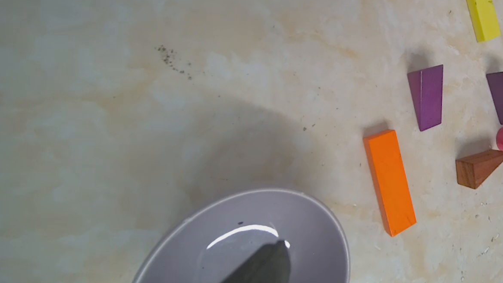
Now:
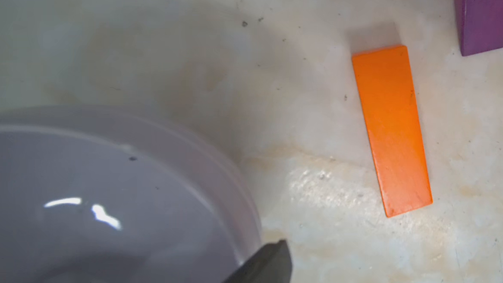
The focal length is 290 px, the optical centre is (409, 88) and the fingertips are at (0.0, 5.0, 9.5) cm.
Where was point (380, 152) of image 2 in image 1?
[386, 195]
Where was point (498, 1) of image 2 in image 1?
[436, 101]
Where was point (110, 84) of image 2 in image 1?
[223, 176]
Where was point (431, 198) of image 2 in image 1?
[415, 220]
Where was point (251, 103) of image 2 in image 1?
[306, 176]
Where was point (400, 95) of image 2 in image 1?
[394, 158]
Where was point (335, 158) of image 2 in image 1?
[356, 204]
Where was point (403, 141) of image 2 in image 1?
[397, 185]
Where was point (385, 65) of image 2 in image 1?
[384, 142]
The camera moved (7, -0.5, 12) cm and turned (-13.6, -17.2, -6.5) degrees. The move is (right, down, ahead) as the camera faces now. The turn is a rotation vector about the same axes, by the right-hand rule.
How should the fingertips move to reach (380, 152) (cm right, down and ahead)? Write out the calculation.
Same point in image 1: (386, 195)
Lens distortion: small
Without the rotation = (386, 195) rotated by (13.6, 17.2, 6.5) degrees = (465, 124)
Parallax in x = 465 − 380 = 85 px
Pixels from centre = 465 − 409 = 56 px
Depth = (focal length × move right − pixels from centre × move ahead) / parallax = (290 × 7 − 56 × 12) / 85 = (2030 − 672) / 85 = 1358 / 85 = 16.0 cm
Right of the camera ≈ -1.6 cm
Down from the camera ≈ 3.3 cm
Offset = (right, down, depth) − fingertips = (-1.6, 3.3, 16.0) − (0.0, 5.0, 9.5) = (-1.6, -1.7, 6.5) cm
Between the fingers? no
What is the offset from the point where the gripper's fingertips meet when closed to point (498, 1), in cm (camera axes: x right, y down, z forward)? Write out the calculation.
Same point in image 1: (436, 101)
Lens distortion: small, but non-square pixels can throw off triangulation
Estimated depth ≈ 15.6 cm
Right of the camera ≈ 4.8 cm
Down from the camera ≈ -4.4 cm
Offset = (right, down, depth) − fingertips = (4.8, -4.4, 15.6) − (0.0, 5.0, 9.5) = (4.8, -9.4, 6.1) cm
Between the fingers? no
